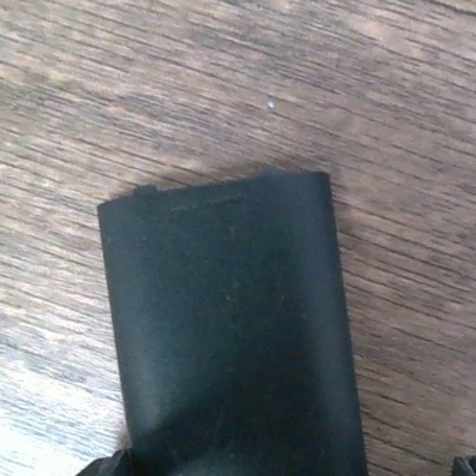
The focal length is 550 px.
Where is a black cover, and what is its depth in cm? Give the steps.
Location: (223, 271)
Endpoints: (122, 386), (350, 356)
Size in the image = √((350 − 122)² + (386 − 356)²) = 230 px
Actual size ≈ 3.8 cm
Distance from the camera = focal length × actual size / size in the image = 550 × 3.8 / 230 = 9.1 cm
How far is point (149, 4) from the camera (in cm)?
9.1
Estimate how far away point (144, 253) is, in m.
0.09
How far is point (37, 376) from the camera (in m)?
0.10
